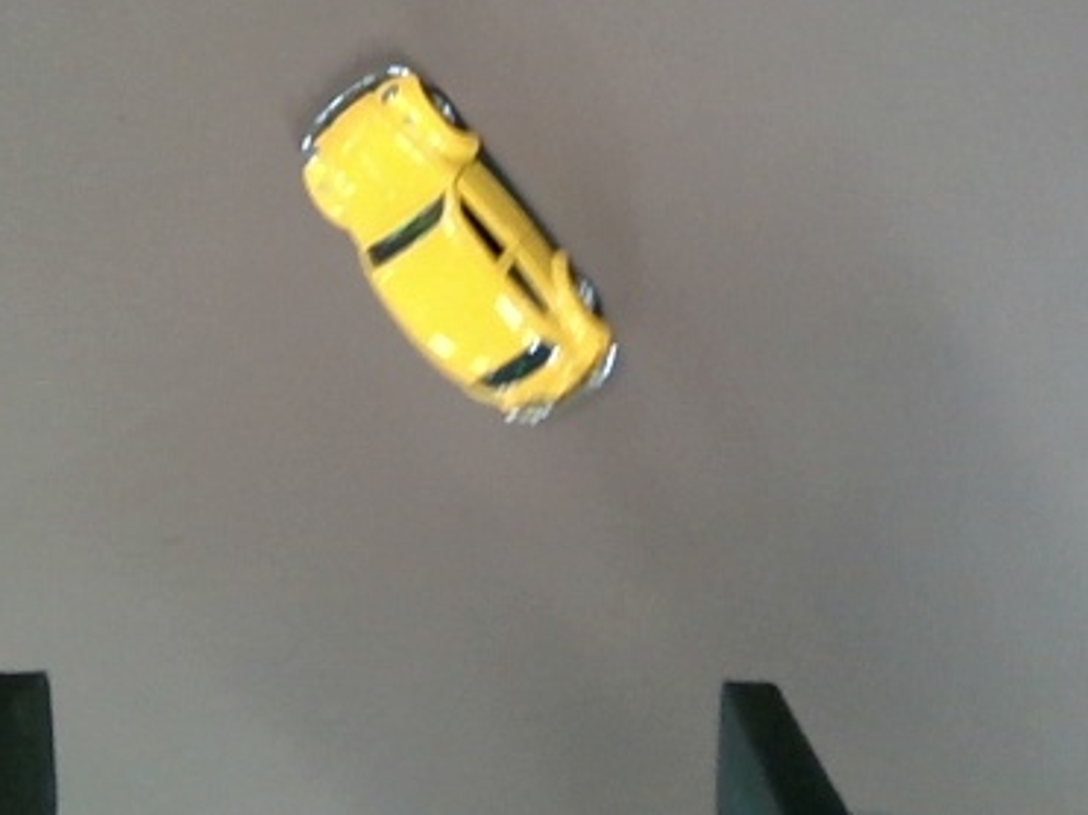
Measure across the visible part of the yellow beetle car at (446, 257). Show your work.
Real span ≈ 4.8 cm
Opposite edges: (384, 306), (521, 200)
Span in pixels = sqrt((521 - 384)^2 + (306 - 200)^2) = 173 px
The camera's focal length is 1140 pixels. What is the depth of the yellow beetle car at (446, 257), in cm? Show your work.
Depth = focal length * real span / span in pixels = 1140 * 4.8 / 173 = 31.6 cm
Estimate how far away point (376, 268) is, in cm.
31.0
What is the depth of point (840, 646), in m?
0.351
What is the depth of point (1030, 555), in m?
0.327
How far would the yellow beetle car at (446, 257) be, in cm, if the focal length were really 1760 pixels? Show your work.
Depth = focal length * real span / span in pixels = 1760 * 4.8 / 173 = 48.8 cm
